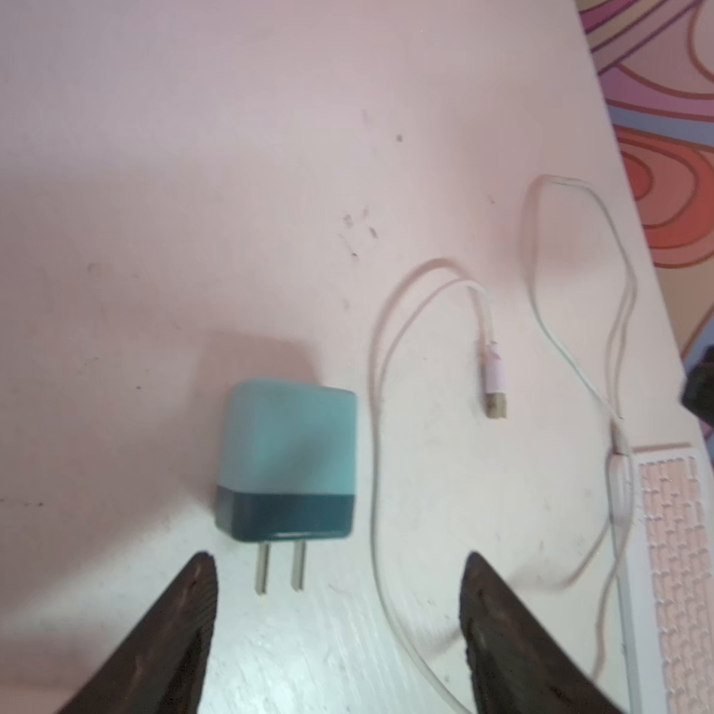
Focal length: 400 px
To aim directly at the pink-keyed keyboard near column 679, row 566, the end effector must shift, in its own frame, down.
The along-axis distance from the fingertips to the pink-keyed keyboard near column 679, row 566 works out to 5.1 in.
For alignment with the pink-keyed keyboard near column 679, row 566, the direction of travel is right.
